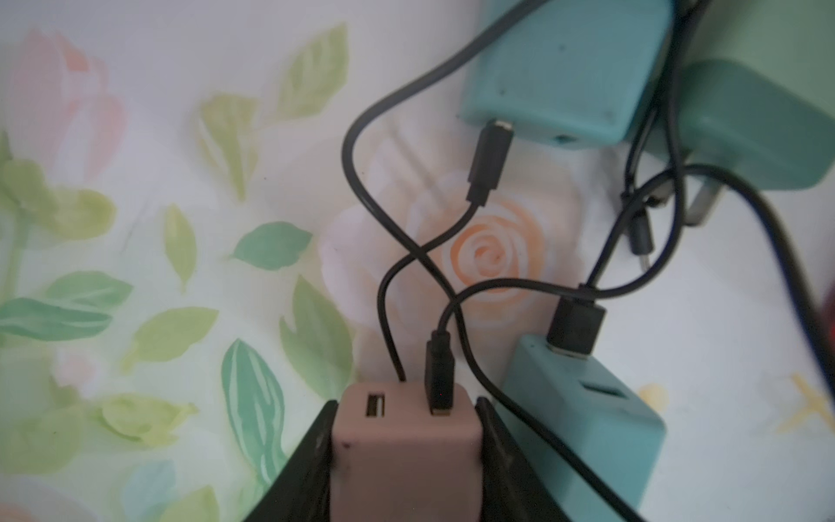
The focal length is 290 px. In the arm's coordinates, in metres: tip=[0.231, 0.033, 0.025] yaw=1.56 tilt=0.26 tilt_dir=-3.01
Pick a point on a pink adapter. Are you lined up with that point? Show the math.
Pink adapter: pixel (398, 456)
Where the gripper would land: (410, 385)
Gap right in the picture ≈ -0.001 m
Gap up in the picture ≈ 0.008 m (measured parallel to the ground, though from here the point appears below the landing spot)
Picture right, in the arm's axes = (cos(yaw), sin(yaw)) = (cos(1.56), sin(1.56)) = (0.011, 1.000)
Picture up, in the arm's axes = (-sin(yaw), cos(yaw)) = (-1.000, 0.011)
Move = gap right * picture right + gap up * picture up = -0.001 * (0.011, 1.000) + 0.008 * (-1.000, 0.011) = (-0.008, -0.001) m
Goal = tip + move = (0.231, 0.033) + (-0.008, -0.001) = (0.223, 0.032) m
Distance to move = sqrt((-0.008)^2 + (-0.001)^2) = 0.008 m
Lined up (within 0.02 m)? 0.008 < 0.02, so yes
